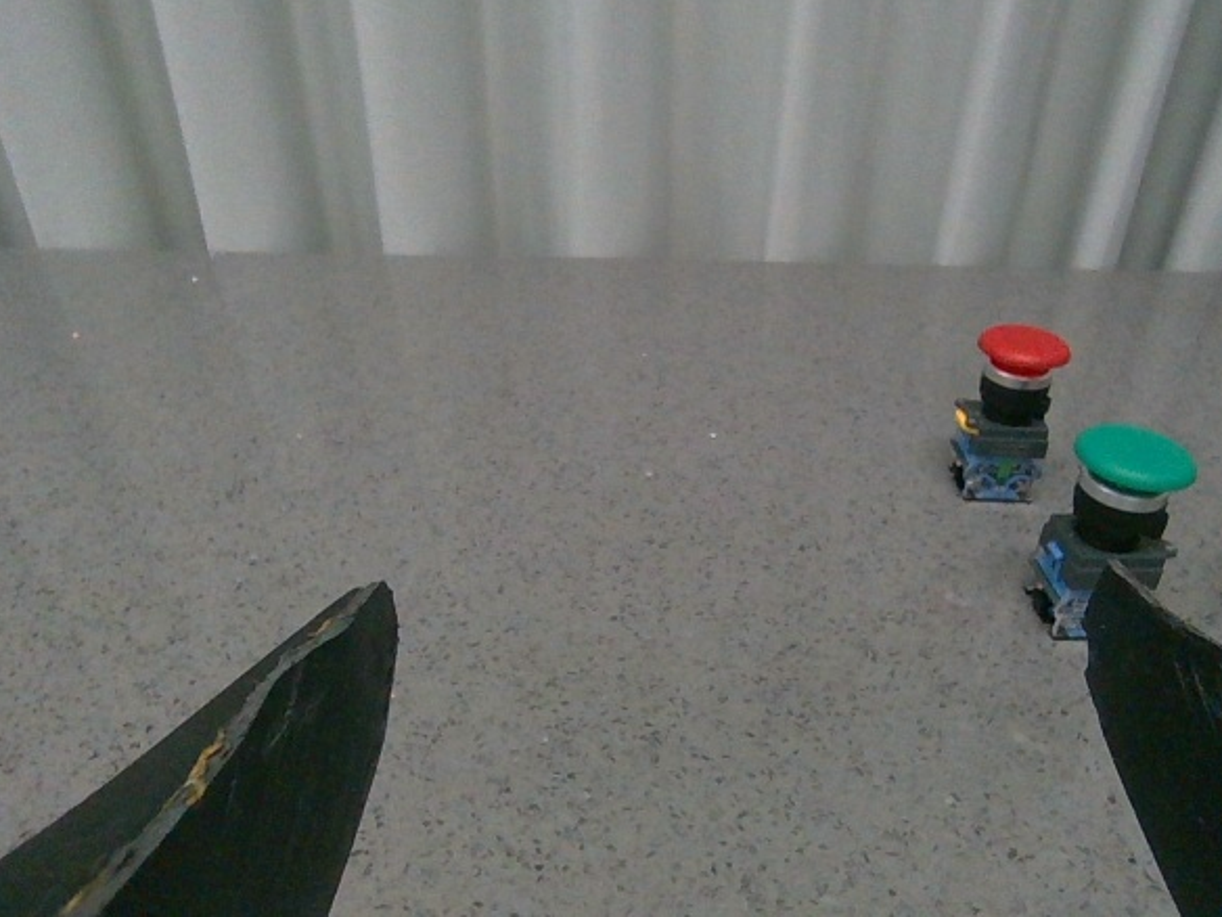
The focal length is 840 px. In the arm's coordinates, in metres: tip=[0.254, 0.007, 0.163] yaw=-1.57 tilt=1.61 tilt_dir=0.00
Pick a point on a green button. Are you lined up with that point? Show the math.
Green button: pixel (1122, 511)
Going straight down, the gripper lands: below the image
Gap right in the image ≈ 0.156 m
Gap up in the image ≈ 0.159 m
Image right, in the arm's axes = (cos(yaw), sin(yaw)) = (cos(-1.57), sin(-1.57)) = (0.001, -1.000)
Image up, in the arm's axes = (-sin(yaw), cos(yaw)) = (1.000, 0.001)
Move = gap right * image right + gap up * image up = 0.156 * (0.001, -1.000) + 0.159 * (1.000, 0.001) = (0.159, -0.156) m
Goal = tip + move = (0.254, 0.007) + (0.159, -0.156) = (0.413, -0.149) m
Length of the move = sqrt(0.159^2 + (-0.156)^2) = 0.223 m
Lined up (within 0.02 m)? 0.223 >= 0.02, so no
